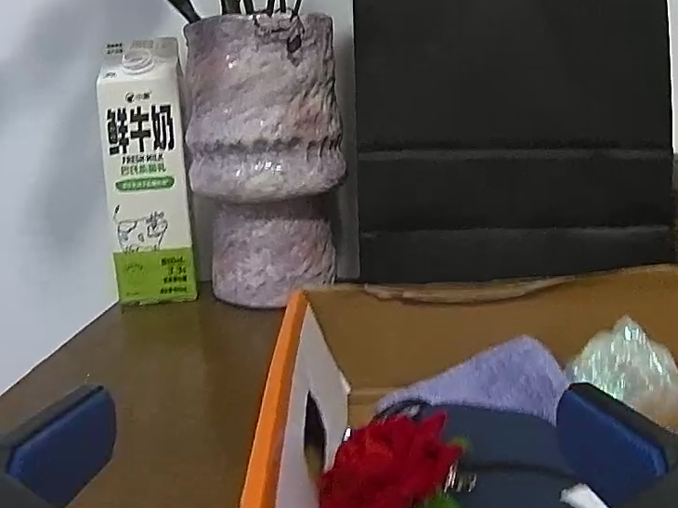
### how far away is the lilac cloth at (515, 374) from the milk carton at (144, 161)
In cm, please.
around 37.3 centimeters

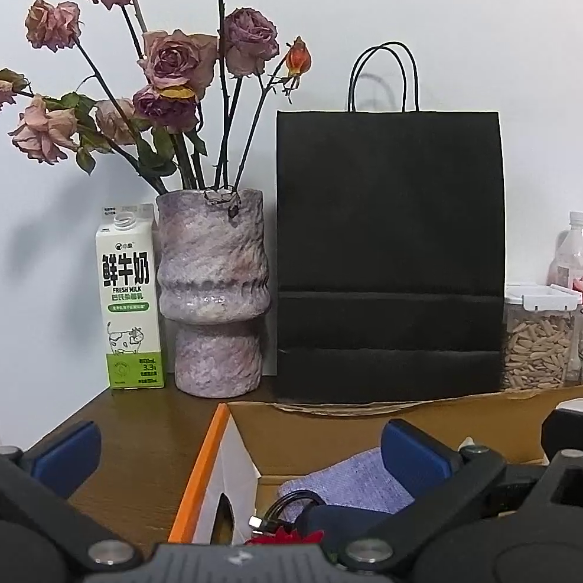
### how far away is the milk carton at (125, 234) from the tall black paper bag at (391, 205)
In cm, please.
around 31.1 centimeters

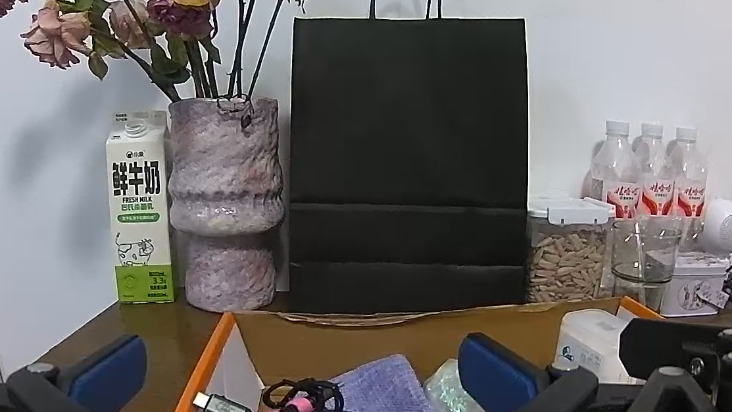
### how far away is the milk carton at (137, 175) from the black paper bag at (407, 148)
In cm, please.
around 31.1 centimeters

